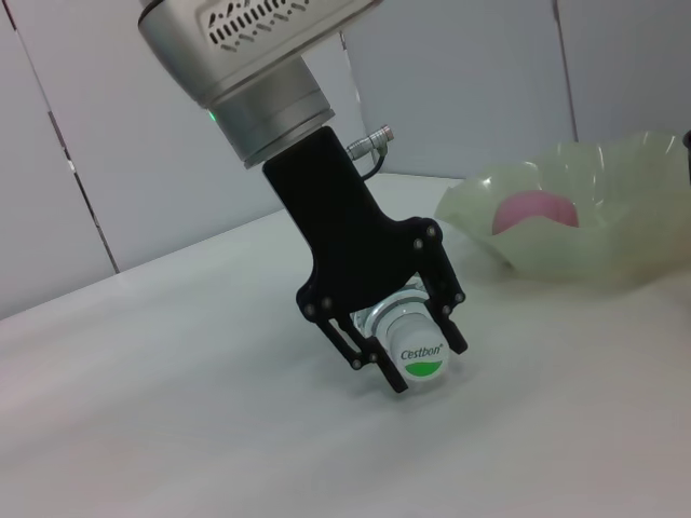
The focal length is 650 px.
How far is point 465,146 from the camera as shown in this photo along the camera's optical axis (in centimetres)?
79.9

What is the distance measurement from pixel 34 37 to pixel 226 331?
459 millimetres

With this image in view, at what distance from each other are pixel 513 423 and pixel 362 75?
0.697 m

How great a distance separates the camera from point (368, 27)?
2.868 ft

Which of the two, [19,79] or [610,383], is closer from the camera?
[610,383]

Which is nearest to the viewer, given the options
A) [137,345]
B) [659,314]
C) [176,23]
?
[176,23]

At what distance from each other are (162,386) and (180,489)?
0.142 meters

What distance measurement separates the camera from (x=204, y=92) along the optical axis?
11.79 inches

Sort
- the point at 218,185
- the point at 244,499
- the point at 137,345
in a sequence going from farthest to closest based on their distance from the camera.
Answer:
the point at 218,185
the point at 137,345
the point at 244,499

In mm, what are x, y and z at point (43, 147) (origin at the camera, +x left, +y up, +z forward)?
(369, 135, 788)

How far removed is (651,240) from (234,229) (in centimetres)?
58.9

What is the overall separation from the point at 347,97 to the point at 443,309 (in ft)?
2.142

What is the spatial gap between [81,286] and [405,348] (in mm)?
611

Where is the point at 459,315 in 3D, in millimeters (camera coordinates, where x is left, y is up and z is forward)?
(-76, -39, 465)

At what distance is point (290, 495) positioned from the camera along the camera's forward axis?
32.8cm

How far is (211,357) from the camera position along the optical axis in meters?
0.515

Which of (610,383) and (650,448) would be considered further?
(610,383)

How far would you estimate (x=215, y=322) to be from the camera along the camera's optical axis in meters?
0.585

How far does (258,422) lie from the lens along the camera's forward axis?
1.322 feet

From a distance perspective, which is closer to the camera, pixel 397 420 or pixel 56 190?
pixel 397 420

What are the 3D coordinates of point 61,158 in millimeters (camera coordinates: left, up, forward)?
(353, 124, 800)

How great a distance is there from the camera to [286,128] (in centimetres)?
31.4

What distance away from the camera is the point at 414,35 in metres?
0.800
